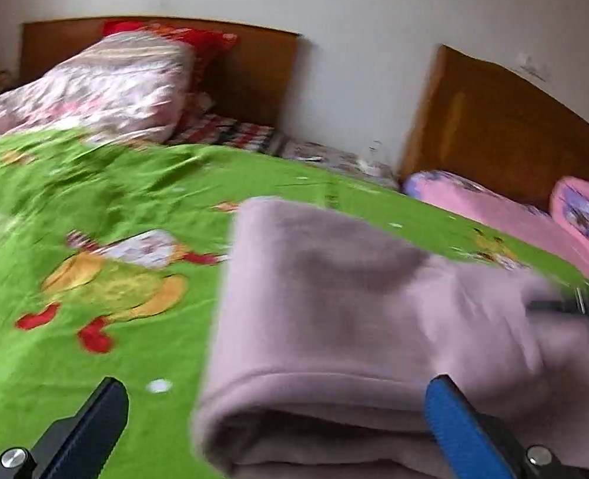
Note to self: check how much farther the spot at pixel (104, 229) is from the camera than the spot at pixel (97, 378). Give it in centimeters. Just the number.
11.7
how far past the spot at pixel (172, 236) is the spot at pixel (446, 232), depth-wise
Give it in centimeters. Just the number.
20.3
Please report the distance between the lens and the spot at pixel (277, 153). Give it in centimeters. Just the number.
134.5
i need the depth for the spot at pixel (111, 69)
Give it in centimeters. Just the number.
107.0
distance from the spot at pixel (97, 378) to the spot at pixel (446, 232)? Give it in centimeters. Just the number.
48.2
I want to know how far the spot at pixel (466, 202) is from the camera. Give it in centimeters. Just the number.
110.1
